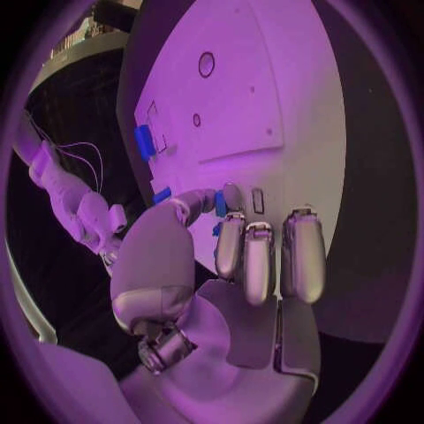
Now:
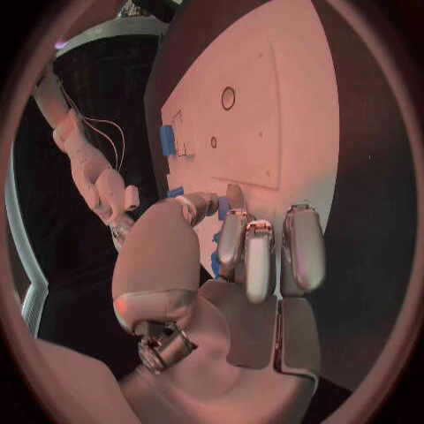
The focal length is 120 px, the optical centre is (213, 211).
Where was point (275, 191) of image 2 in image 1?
[280, 151]
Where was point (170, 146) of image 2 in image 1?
[149, 146]
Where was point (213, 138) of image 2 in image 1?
[195, 115]
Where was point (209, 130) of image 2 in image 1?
[190, 108]
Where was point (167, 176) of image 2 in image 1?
[151, 182]
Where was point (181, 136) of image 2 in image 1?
[158, 128]
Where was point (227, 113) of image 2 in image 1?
[207, 81]
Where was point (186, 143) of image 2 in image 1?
[166, 134]
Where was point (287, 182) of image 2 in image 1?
[293, 136]
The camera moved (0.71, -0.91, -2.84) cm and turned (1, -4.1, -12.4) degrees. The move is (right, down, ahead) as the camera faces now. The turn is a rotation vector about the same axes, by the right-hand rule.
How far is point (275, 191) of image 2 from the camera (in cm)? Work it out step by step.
Match in image 1: (280, 151)
Lens distortion: too large to triangulate
Depth: about 11.2 cm
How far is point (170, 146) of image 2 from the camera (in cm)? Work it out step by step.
Match in image 1: (149, 146)
Lens distortion: too large to triangulate
Depth: about 26.4 cm
